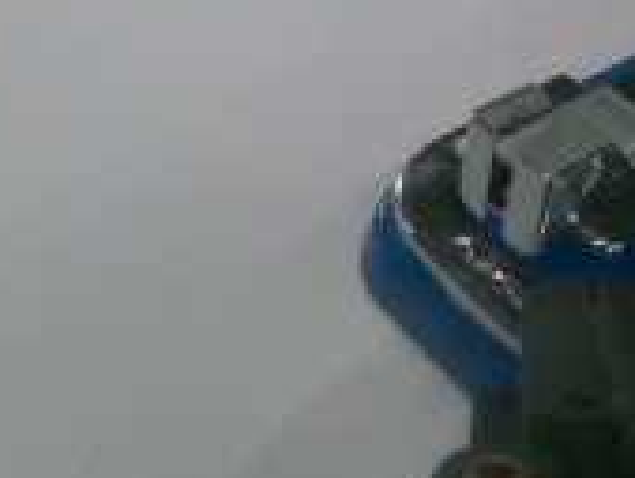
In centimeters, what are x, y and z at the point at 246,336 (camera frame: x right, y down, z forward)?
(-1.0, 1.5, 13.1)

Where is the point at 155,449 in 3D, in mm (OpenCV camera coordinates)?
(-22, 30, 120)

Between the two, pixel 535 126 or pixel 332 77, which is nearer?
pixel 535 126

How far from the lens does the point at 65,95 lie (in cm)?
16.8

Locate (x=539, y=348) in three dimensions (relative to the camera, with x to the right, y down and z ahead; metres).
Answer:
(0.023, 0.011, 0.081)

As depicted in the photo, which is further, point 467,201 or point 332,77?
point 332,77

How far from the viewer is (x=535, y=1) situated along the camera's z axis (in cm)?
18.2

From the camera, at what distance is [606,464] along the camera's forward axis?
69 mm

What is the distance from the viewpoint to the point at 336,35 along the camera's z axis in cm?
17.6

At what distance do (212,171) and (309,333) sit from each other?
39 mm

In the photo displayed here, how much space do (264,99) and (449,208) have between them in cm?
5.7

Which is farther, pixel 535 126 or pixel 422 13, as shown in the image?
pixel 422 13

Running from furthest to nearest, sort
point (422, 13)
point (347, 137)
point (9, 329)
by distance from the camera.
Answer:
1. point (422, 13)
2. point (347, 137)
3. point (9, 329)

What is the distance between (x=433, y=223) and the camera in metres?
0.121

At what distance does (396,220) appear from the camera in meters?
0.126

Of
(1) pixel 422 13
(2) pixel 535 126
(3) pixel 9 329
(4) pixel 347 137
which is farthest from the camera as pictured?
(1) pixel 422 13

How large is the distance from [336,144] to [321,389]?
0.052 metres

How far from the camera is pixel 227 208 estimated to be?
0.148m

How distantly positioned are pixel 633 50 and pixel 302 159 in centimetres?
7.7

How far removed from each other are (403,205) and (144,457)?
5.1cm

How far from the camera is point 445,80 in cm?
16.7

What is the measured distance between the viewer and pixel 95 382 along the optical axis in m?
0.128
